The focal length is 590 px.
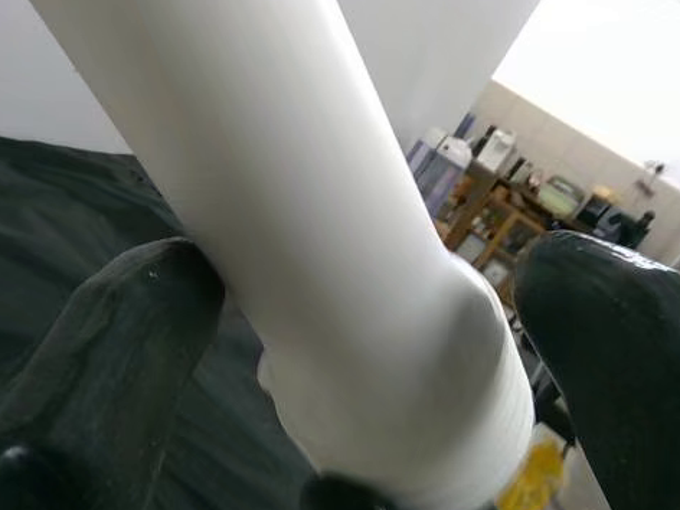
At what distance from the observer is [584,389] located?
80 mm

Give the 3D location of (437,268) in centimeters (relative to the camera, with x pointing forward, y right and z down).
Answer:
(9.2, 1.5, 0.2)

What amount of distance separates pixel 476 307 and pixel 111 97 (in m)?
0.063

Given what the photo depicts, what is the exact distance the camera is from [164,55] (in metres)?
0.067

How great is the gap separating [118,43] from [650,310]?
69 mm

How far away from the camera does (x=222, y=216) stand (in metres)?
0.080

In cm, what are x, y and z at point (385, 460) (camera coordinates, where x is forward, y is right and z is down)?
(9.8, 0.7, 3.4)

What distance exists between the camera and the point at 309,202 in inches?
3.09

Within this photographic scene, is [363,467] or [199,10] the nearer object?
[199,10]

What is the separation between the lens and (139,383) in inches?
2.53

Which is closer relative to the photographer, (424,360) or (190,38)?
(190,38)

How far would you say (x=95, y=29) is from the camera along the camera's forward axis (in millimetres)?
66

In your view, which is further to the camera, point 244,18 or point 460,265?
point 460,265

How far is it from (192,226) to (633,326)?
2.34 inches

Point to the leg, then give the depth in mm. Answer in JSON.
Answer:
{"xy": [280, 199], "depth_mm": 78}

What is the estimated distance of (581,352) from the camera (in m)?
0.080

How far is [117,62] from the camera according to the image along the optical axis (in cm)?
6.9
